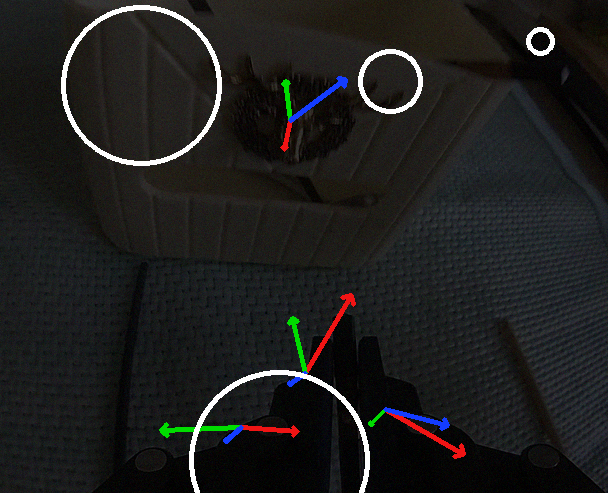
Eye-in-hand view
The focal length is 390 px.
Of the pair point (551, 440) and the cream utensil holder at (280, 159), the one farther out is point (551, 440).
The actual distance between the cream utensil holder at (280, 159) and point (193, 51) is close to 0.049 meters.
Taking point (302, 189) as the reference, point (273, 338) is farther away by 0.029 meters.
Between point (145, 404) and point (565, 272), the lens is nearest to point (145, 404).
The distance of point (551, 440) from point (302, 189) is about 0.200 meters.
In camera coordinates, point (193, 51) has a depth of 0.096 meters.
